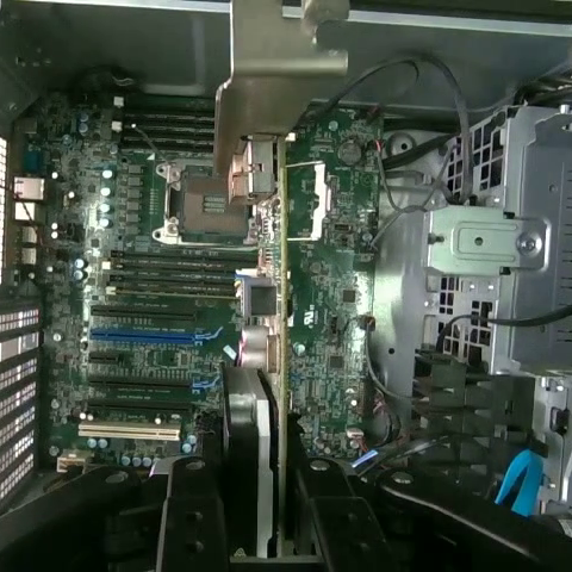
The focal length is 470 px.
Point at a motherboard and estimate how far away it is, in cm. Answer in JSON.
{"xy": [141, 253], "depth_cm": 40.3}
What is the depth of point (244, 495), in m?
0.118
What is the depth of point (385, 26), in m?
0.266
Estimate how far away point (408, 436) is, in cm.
40.9
